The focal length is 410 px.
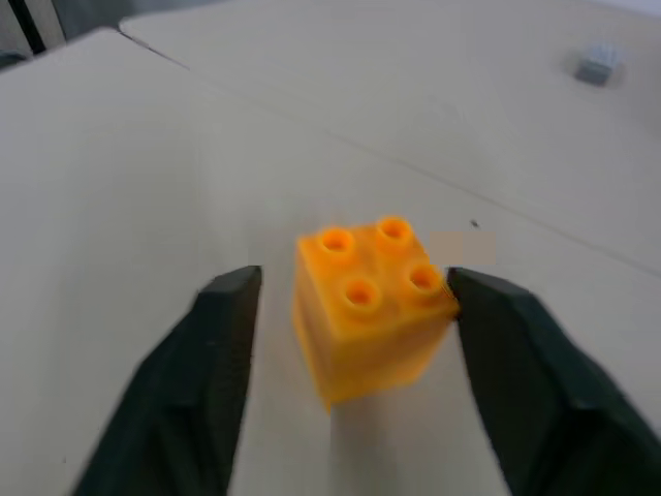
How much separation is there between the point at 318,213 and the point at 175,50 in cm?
17.3

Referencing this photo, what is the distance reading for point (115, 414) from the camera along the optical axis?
0.06 metres

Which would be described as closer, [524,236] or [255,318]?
[255,318]

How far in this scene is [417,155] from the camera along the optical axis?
0.644ft

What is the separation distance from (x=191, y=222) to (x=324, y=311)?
89mm

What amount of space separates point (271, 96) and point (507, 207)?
13.7 cm

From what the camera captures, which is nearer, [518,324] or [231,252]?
[518,324]

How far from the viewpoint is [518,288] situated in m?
0.08

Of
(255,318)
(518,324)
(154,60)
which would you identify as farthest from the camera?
(154,60)

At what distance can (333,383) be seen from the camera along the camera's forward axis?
0.10 metres

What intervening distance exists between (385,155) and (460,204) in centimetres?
4.4

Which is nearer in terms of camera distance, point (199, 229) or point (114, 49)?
point (199, 229)

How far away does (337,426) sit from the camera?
4.22 inches

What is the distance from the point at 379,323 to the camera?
8.9 centimetres

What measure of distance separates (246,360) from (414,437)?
50 mm

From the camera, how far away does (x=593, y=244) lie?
0.16m

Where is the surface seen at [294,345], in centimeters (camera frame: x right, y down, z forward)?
(-1.1, 2.9, 12.1)

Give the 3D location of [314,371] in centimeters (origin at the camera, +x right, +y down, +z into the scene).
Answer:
(-0.4, 3.3, 11.1)

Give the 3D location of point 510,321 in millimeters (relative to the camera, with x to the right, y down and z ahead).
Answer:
(32, 13, 73)

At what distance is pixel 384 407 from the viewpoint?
0.363 ft

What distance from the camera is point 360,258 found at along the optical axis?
9.9 cm

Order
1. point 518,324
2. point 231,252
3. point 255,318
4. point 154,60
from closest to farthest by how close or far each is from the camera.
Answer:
point 518,324
point 255,318
point 231,252
point 154,60
